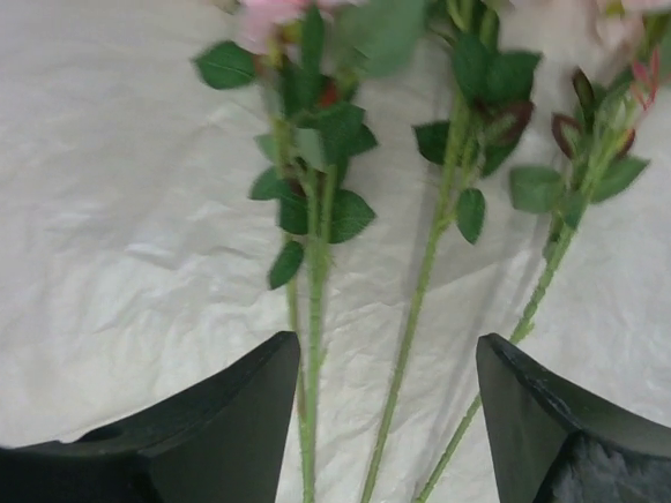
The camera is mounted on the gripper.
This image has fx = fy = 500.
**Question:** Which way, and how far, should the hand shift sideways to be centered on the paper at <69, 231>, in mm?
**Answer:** 203 millimetres to the left

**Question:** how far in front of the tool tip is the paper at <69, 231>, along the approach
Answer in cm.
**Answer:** 14.5 centimetres

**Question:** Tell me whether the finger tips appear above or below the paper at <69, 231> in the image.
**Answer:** below

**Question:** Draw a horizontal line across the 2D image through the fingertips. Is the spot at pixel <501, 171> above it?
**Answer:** yes

